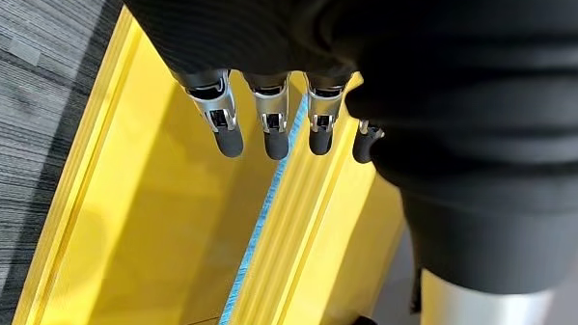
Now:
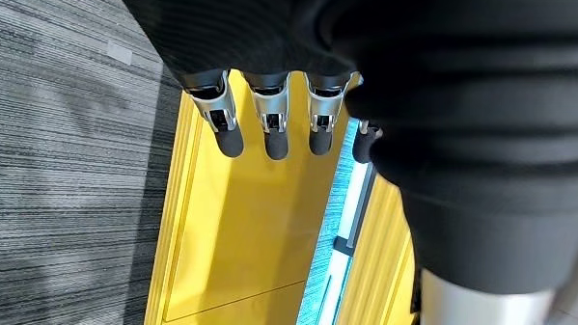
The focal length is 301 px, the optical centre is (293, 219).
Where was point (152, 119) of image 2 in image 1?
[55, 126]
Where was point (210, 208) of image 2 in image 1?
[104, 233]
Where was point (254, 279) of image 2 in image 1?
[154, 314]
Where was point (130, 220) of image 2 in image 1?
[7, 237]
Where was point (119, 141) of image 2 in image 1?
[6, 145]
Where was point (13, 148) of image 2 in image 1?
out of view
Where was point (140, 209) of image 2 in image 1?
[22, 225]
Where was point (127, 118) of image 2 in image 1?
[22, 121]
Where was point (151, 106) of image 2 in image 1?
[55, 112]
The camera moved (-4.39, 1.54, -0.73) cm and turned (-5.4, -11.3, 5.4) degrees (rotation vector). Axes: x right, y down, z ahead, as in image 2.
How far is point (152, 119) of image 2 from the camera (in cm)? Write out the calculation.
Match in image 1: (55, 126)
Lens distortion: small
Without the rotation = (55, 126) rotated by (5.4, 11.3, -5.4) degrees = (127, 126)
Parallax in x = 127 - 152 = -25 px
Pixels from centre = 127 - 293 = -166 px
Depth = (focal length * move right - pixels from centre * move ahead) / parallax = (301 * (-4.39) - (-166) * (-0.73)) / (-25) = (-1321.39 - 121.18) / (-25) = -1442.57 / (-25) = 57.7 cm
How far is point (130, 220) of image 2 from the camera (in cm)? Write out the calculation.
Match in image 1: (7, 237)
Lens distortion: small
Without the rotation = (7, 237) rotated by (5.4, 11.3, -5.4) degrees = (105, 228)
Parallax in x = 105 - 130 = -25 px
Pixels from centre = 105 - 293 = -188 px
Depth = (focal length * move right - pixels from centre * move ahead) / parallax = (301 * (-4.39) - (-188) * (-0.73)) / (-25) = (-1321.39 - 137.24) / (-25) = -1458.63 / (-25) = 58.3 cm
